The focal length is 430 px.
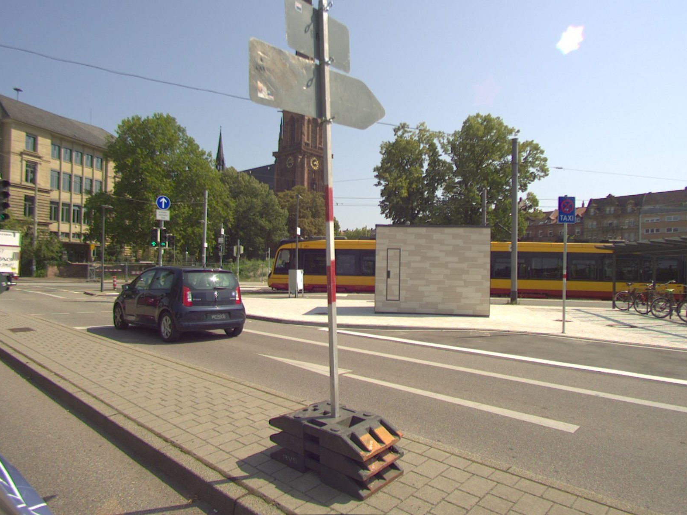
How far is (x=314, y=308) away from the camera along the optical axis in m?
16.4

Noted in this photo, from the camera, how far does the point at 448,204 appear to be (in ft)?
179

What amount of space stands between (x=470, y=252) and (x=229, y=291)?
333 inches

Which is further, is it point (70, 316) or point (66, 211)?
point (66, 211)

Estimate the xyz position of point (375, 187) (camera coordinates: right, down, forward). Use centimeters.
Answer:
(448, -935, 5878)

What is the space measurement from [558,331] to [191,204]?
56243 mm

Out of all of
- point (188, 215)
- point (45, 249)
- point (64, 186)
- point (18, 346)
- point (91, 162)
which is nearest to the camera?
point (18, 346)

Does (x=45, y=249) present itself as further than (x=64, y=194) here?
No

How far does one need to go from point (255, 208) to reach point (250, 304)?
5542 cm

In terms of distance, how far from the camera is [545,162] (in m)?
50.4

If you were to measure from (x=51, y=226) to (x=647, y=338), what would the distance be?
227 feet

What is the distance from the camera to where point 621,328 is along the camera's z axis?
12.5m

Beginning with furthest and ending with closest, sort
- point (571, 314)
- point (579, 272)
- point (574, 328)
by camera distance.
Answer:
point (579, 272)
point (571, 314)
point (574, 328)

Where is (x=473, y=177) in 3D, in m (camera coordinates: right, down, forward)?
(15.33, -9.25, 50.58)

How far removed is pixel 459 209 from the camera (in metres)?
54.7

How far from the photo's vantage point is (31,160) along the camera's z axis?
5728 centimetres

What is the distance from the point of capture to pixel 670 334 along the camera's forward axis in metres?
10.9

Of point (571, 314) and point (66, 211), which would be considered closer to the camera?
point (571, 314)

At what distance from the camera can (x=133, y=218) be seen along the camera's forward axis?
52.8 meters

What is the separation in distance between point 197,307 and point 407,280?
25.9ft

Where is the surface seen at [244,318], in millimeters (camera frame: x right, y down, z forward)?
(-1833, 1106, 7999)

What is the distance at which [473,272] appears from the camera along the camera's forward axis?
13.7 meters

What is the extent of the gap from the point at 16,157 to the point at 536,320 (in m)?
65.7
